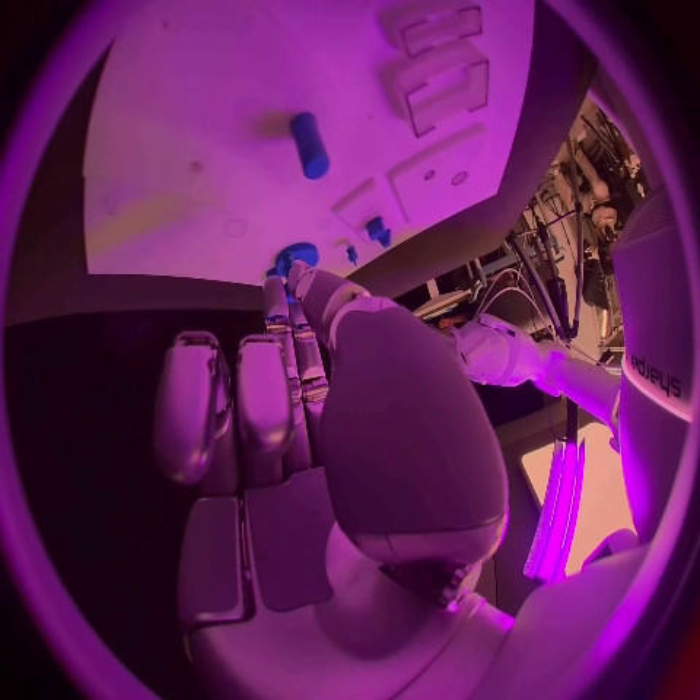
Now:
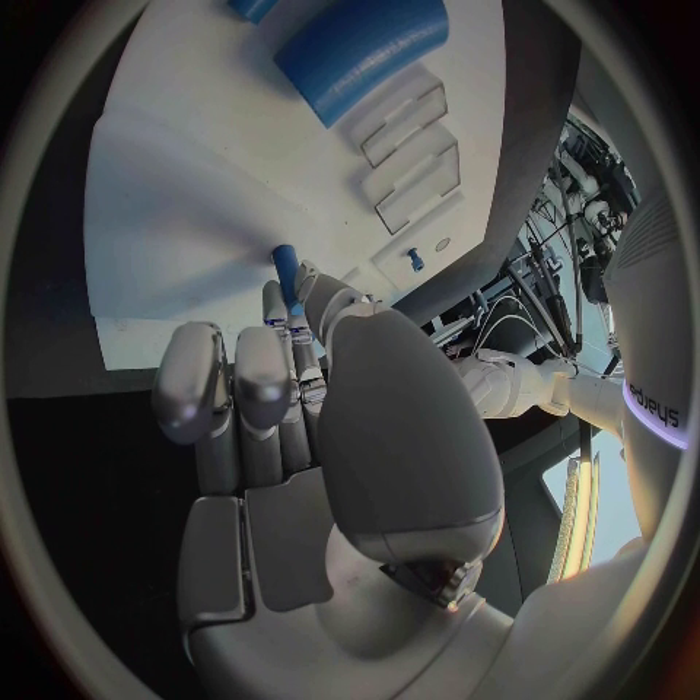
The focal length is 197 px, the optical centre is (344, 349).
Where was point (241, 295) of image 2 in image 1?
[247, 180]
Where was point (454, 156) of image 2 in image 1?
[484, 73]
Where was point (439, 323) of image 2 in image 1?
[435, 289]
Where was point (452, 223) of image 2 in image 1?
[471, 158]
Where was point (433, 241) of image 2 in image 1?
[452, 170]
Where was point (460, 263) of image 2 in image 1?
[470, 213]
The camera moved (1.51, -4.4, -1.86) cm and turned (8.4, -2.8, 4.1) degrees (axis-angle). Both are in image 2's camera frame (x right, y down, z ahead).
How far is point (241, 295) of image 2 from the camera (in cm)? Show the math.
Match in image 1: (247, 180)
Lens distortion: too large to triangulate
Estimated depth ≈ 15.9 cm
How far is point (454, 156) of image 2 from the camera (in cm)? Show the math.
Match in image 1: (484, 73)
Lens distortion: too large to triangulate
Estimated depth ≈ 9.6 cm
